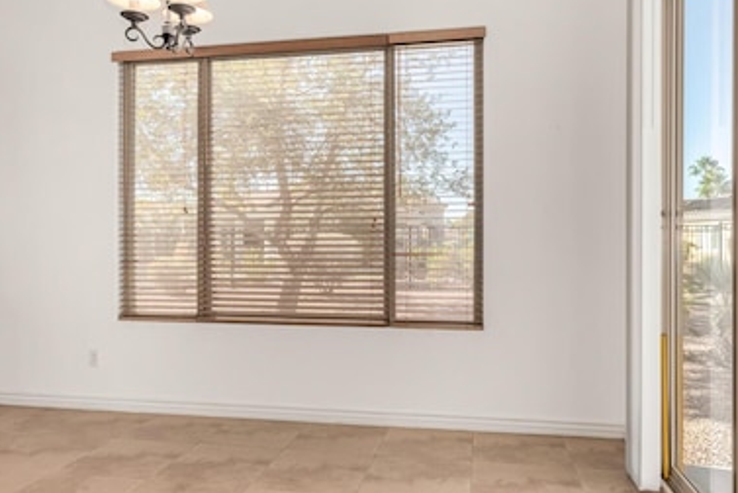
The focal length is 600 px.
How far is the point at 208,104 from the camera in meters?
4.20

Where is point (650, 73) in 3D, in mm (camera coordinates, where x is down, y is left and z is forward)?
(-839, -1363, 2888)

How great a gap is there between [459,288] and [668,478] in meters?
1.56

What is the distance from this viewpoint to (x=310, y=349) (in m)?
4.07

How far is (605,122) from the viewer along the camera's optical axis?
3.68m

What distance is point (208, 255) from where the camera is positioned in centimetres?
423

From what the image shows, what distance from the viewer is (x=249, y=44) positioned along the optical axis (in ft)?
13.4

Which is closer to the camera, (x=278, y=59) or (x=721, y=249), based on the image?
(x=721, y=249)

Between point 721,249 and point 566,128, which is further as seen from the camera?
point 566,128

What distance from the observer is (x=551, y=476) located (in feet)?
10.2

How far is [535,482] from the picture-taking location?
305cm

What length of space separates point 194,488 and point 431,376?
161 cm

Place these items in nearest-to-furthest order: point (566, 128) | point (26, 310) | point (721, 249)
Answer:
1. point (721, 249)
2. point (566, 128)
3. point (26, 310)

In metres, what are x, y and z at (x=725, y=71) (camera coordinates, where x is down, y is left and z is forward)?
(-0.68, -1.39, 2.32)

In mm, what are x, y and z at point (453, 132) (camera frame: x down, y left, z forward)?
(-743, -544, 3880)

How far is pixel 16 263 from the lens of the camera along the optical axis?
451cm

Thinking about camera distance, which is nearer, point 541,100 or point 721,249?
point 721,249

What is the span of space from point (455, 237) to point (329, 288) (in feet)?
2.97

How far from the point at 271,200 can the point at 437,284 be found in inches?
49.8

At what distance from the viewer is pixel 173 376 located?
430 centimetres

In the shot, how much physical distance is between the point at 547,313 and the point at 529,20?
6.08ft

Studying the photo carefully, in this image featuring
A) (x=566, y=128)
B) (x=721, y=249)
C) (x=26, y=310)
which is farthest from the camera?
(x=26, y=310)

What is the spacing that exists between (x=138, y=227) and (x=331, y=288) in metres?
1.50
